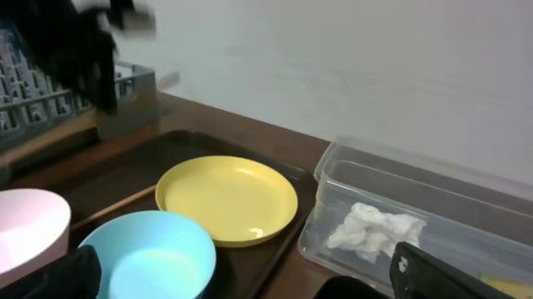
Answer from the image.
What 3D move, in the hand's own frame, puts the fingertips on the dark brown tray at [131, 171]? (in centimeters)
Left by 16.4 cm, then down by 12.5 cm, then forward by 32.4 cm
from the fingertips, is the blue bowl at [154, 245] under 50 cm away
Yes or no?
Yes
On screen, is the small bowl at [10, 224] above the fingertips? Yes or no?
Yes
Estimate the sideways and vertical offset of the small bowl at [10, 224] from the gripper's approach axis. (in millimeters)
Left by 249 mm, then down by 121 mm
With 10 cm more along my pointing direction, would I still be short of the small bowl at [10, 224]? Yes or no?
Yes
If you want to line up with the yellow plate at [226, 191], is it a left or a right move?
Left
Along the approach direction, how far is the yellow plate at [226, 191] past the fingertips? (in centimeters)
29.1 cm
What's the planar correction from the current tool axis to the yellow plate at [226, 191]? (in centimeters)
Left by 1.9 cm, then down by 13.9 cm
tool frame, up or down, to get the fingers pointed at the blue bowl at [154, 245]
Down
